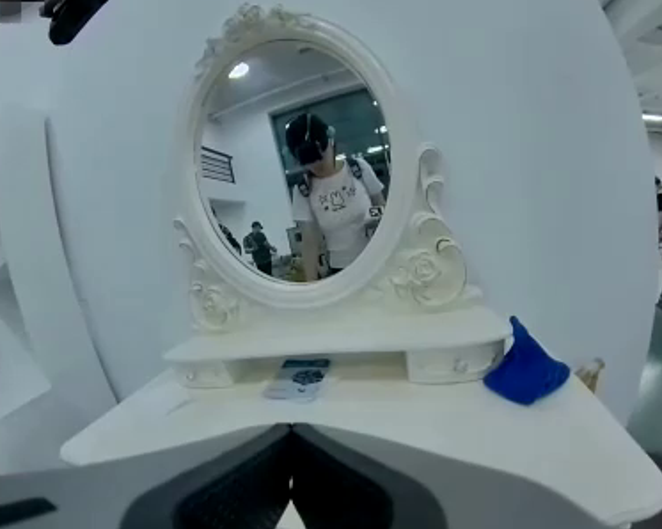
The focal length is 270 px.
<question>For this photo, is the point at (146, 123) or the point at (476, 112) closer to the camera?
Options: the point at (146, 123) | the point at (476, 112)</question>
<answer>the point at (476, 112)</answer>
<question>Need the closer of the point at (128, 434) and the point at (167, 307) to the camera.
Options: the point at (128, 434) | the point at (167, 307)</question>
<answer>the point at (128, 434)</answer>
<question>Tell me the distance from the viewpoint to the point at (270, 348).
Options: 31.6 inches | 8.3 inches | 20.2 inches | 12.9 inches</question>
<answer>20.2 inches</answer>
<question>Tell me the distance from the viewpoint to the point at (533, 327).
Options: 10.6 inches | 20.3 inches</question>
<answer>20.3 inches</answer>
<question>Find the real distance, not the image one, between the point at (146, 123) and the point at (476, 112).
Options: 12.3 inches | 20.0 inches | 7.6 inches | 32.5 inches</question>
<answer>32.5 inches</answer>
